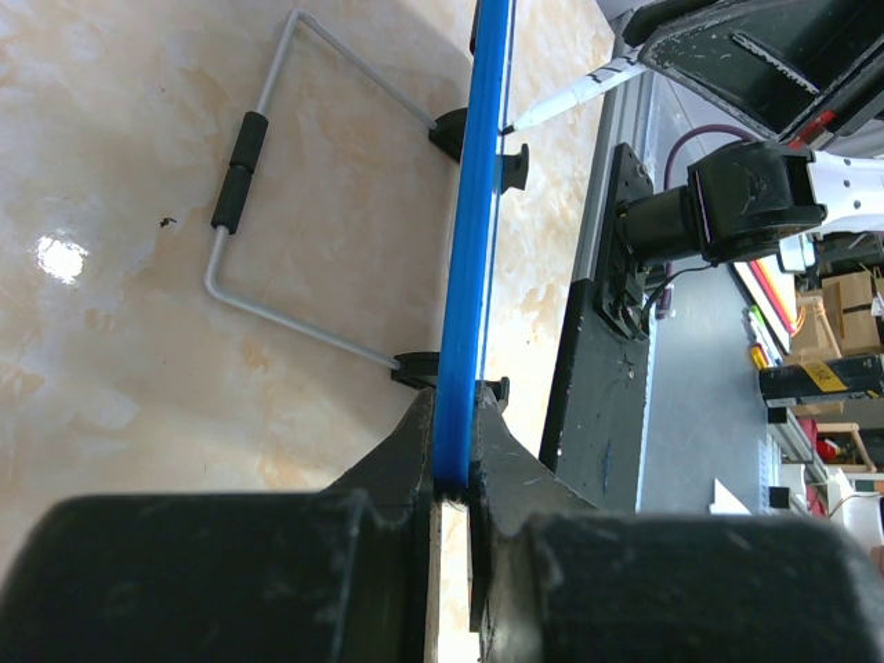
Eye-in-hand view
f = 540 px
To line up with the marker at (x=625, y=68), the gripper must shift right.
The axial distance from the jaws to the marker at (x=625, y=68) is 15.9 cm.
